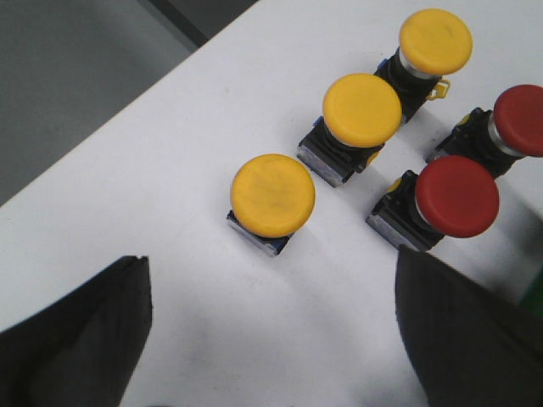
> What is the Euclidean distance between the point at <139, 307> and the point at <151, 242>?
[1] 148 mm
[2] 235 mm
1
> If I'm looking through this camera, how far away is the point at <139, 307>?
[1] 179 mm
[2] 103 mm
2
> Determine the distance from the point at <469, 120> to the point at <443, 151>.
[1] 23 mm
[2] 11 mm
1
